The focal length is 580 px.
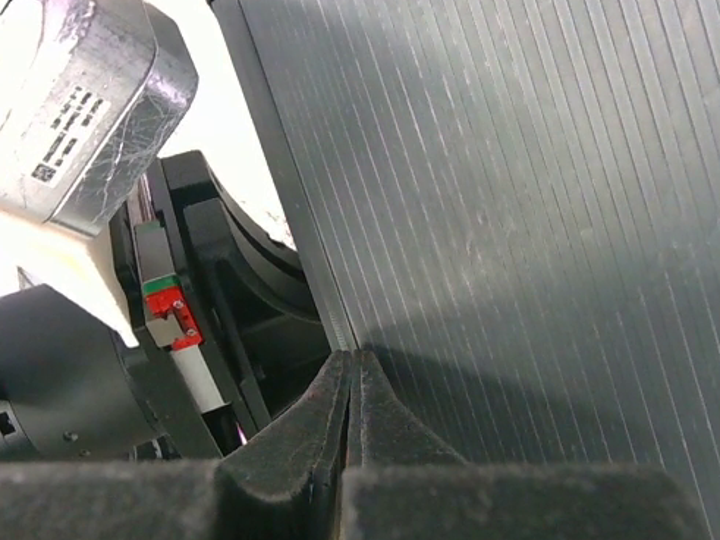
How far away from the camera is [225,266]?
0.500 ft

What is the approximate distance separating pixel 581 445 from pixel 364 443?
0.05 meters

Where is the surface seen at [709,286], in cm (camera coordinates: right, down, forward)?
(5.1, 0.2, 8.1)

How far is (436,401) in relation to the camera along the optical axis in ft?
0.46

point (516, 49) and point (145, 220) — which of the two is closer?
point (516, 49)

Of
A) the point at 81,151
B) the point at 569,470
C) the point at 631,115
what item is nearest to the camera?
the point at 569,470

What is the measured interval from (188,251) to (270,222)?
0.539ft

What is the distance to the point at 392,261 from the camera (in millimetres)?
139

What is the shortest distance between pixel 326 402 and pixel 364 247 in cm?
5.3

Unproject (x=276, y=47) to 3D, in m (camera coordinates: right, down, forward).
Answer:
(-0.021, -0.057, 0.150)

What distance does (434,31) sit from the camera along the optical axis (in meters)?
0.11

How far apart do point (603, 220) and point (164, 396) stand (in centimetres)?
11.6

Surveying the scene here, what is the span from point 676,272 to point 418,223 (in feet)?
0.19

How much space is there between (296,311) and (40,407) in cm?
7.3

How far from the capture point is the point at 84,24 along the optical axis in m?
0.10

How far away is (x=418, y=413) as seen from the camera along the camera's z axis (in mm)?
146

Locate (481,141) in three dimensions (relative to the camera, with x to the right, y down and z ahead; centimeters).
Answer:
(2.3, -2.4, 10.8)

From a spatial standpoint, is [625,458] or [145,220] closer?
[625,458]

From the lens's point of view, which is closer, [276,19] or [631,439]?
[631,439]

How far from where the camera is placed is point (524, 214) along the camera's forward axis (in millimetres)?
105

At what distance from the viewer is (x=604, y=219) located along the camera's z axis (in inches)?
3.61

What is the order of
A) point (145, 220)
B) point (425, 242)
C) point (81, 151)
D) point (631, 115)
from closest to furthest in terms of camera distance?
point (631, 115) → point (81, 151) → point (425, 242) → point (145, 220)

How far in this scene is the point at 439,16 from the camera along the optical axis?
0.354ft
